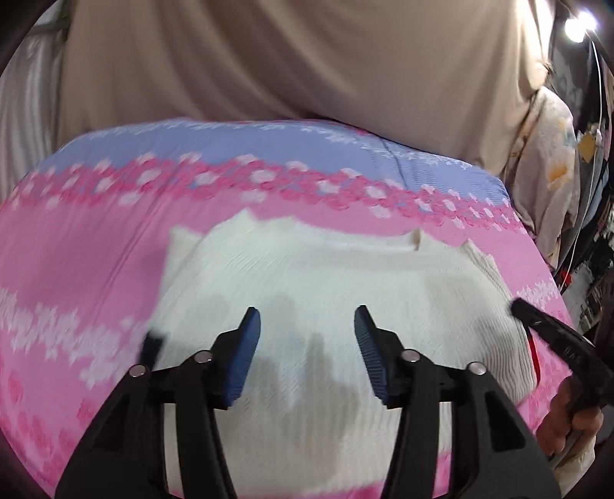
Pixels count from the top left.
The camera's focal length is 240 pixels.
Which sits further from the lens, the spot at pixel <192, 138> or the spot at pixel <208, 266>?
spot at pixel <192, 138>

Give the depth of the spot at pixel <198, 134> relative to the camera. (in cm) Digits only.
40.7

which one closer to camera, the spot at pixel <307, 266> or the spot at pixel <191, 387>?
spot at pixel <191, 387>

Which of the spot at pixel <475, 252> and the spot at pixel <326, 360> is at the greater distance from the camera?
spot at pixel <475, 252>

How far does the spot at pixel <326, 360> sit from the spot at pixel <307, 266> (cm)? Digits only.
9.1

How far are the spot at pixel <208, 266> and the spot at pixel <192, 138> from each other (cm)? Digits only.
34.1

